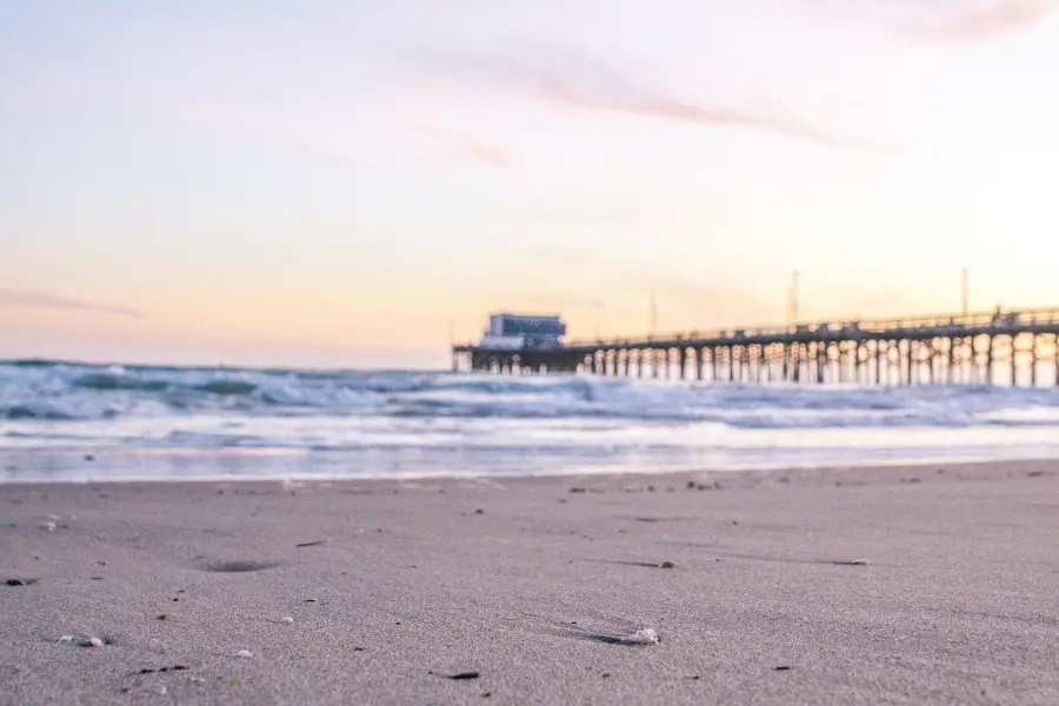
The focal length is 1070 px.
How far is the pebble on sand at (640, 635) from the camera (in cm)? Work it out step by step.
Opposite edges: (626, 638), (660, 638)
True span: about 8.9 cm
Span in the image = 660 - 626 = 34 px
Depth = focal length * true span / span in the image = 1070 * 8.9 / 34 = 280.1 cm
